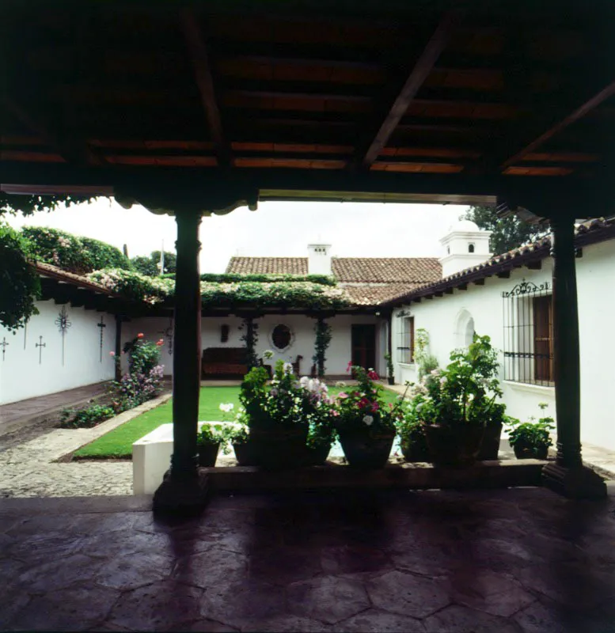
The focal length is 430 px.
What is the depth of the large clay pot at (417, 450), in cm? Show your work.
Endpoints: (401, 451), (429, 451)
Actual span ≈ 25.1 cm
Apparent span = 429 - 401 = 28 px
Depth = focal length · actual span / apparent span = 430 · 25.1 / 28 = 385.5 cm
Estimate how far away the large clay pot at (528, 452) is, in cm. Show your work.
Endpoints: (513, 451), (548, 452)
Actual span ≈ 33.2 cm
Apparent span = √((548 - 513)² + (452 - 451)²) = 35 px
Depth = focal length · actual span / apparent span = 430 · 33.2 / 35 = 407.9 cm
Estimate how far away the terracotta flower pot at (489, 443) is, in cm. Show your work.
Endpoints: (493, 422), (487, 460)
Actual span ≈ 36.1 cm
Apparent span = √((493 - 487)² + (460 - 422)²) = 38 px
Depth = focal length · actual span / apparent span = 430 · 36.1 / 38 = 408.5 cm
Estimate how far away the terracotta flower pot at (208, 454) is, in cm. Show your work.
Endpoints: (208, 442), (208, 467)
Actual span ≈ 22.1 cm
Apparent span = 467 - 442 = 25 px
Depth = focal length · actual span / apparent span = 430 · 22.1 / 25 = 380.1 cm
